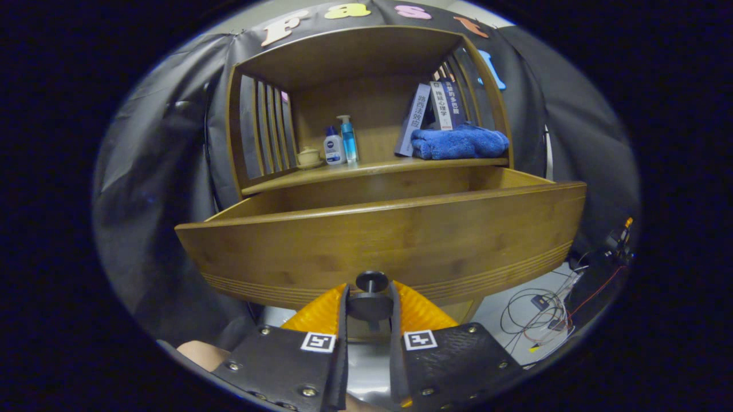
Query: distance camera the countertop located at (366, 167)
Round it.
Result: About 31 cm.
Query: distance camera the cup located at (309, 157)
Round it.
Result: About 55 cm.
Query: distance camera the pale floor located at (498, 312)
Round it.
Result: About 35 cm.
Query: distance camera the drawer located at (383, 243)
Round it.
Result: About 14 cm.
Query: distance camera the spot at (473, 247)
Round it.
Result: About 14 cm.
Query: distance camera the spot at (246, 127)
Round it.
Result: About 55 cm.
